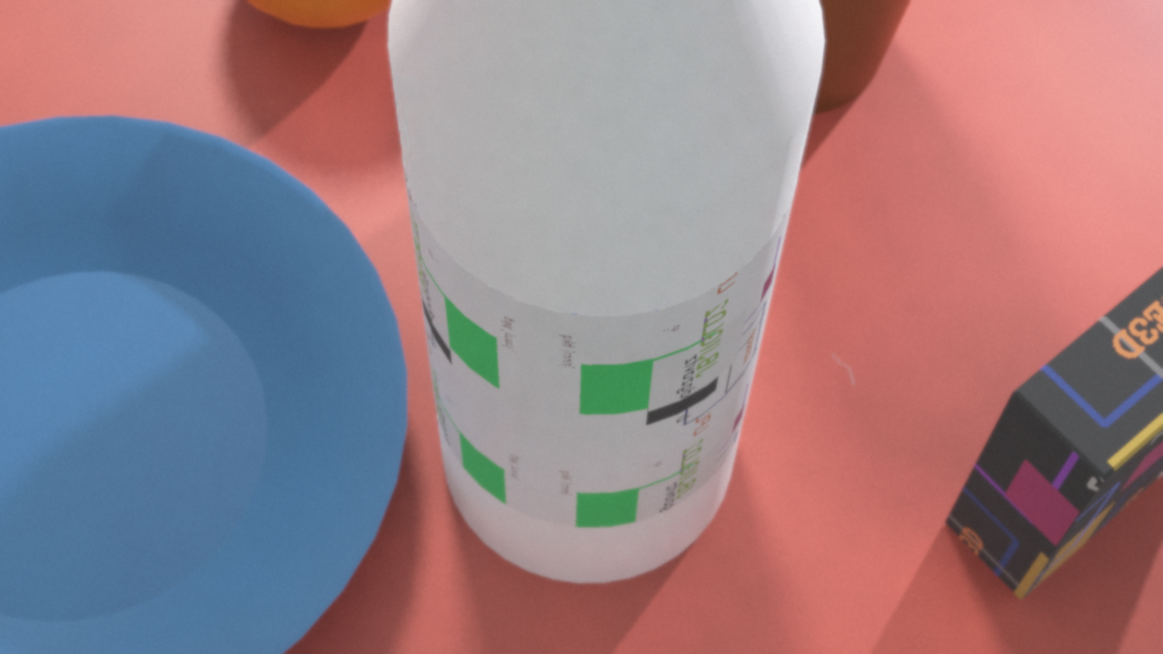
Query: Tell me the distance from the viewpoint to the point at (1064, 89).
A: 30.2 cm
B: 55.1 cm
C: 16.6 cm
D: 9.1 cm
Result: B
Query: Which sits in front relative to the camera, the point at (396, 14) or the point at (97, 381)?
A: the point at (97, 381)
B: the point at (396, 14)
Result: B
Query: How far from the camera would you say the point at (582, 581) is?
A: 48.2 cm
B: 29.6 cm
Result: A
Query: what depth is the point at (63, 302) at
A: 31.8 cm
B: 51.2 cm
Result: B
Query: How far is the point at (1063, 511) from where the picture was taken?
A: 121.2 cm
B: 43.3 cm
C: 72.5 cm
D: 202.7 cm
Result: B
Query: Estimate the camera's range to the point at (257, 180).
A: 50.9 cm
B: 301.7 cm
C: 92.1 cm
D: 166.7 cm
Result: A
